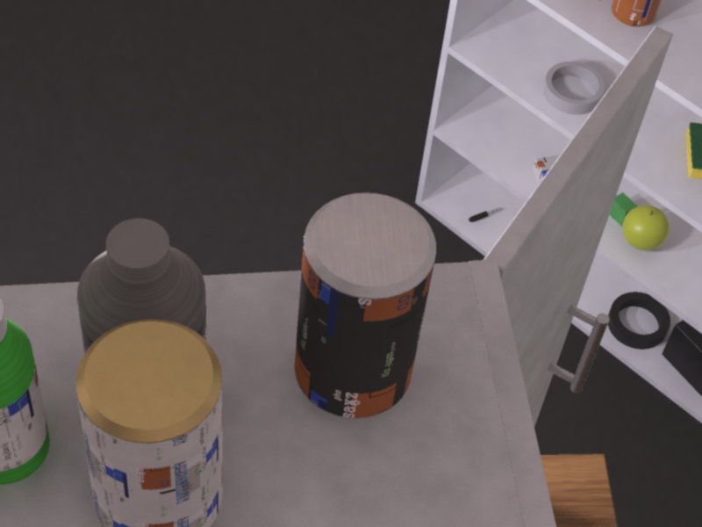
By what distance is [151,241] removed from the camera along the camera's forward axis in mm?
666

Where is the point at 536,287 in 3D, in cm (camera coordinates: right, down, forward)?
(13.1, 1.7, 98.3)

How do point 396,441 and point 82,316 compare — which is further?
point 396,441

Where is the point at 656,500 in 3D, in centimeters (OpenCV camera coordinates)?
(49.8, 38.5, 226.9)

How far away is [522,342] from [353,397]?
13.13 inches

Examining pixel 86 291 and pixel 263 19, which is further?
pixel 263 19

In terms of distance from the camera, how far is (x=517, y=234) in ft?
2.81

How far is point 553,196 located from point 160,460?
1.148ft

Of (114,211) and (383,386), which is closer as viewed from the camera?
(383,386)

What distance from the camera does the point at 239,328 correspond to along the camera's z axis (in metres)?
0.80

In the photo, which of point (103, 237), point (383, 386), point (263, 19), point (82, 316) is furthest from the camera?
point (263, 19)

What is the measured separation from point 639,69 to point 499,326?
24.3 centimetres

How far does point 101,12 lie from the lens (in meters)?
2.85

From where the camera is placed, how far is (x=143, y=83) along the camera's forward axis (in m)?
2.74

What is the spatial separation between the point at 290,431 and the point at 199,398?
141 millimetres

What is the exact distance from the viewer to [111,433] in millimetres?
617

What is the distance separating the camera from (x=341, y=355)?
28.17 inches

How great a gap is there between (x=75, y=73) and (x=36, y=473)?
210.1 cm

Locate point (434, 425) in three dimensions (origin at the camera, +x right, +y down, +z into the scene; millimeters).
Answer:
(46, 89, 769)

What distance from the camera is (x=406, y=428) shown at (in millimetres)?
767

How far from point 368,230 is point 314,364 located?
8.7cm

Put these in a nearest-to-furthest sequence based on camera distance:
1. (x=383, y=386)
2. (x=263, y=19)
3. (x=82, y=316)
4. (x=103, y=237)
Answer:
(x=82, y=316) → (x=383, y=386) → (x=103, y=237) → (x=263, y=19)

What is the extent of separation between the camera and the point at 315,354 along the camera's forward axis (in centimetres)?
72.9
